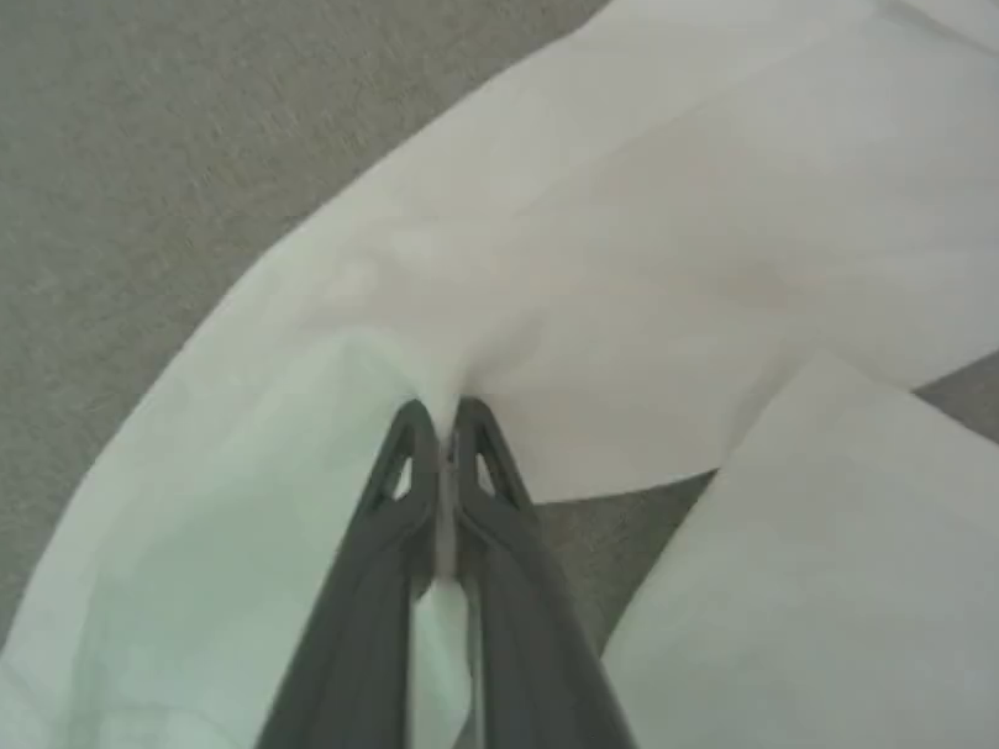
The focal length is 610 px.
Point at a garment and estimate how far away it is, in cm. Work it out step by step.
Location: (824, 157)
Opposite edges: (479, 90), (696, 472)
Apparent span = √((696 − 479)² + (472 − 90)²) = 439 px
Actual span ≈ 10.3 cm
Distance from the camera = focal length × actual span ÷ apparent span = 610 × 10.3 ÷ 439 = 14.3 cm
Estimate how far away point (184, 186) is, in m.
0.16
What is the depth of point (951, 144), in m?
0.14
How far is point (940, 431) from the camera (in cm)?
13.1
